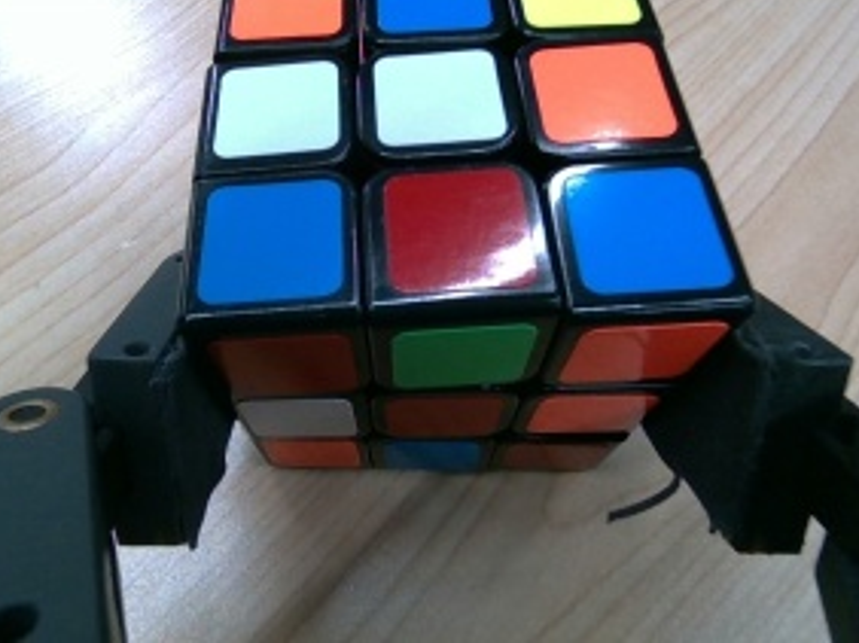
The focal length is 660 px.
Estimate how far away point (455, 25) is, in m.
0.082
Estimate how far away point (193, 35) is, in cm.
16.9
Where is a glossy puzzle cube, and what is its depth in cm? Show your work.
Location: (467, 275)
Endpoints: (191, 228), (721, 201)
Apparent span = √((721 - 191)² + (228 - 201)²) = 531 px
Physical span ≈ 5.7 cm
Distance = focal length × physical span / apparent span = 660 × 5.7 / 531 = 7.1 cm
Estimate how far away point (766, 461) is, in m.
0.067
